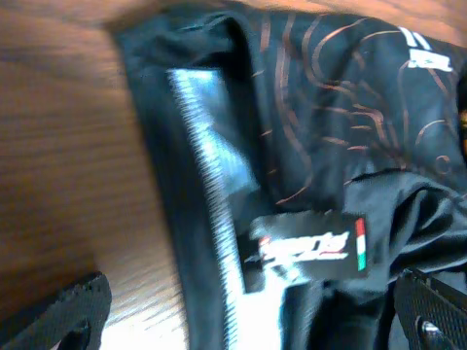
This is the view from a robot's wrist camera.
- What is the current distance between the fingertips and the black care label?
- 3.7 cm
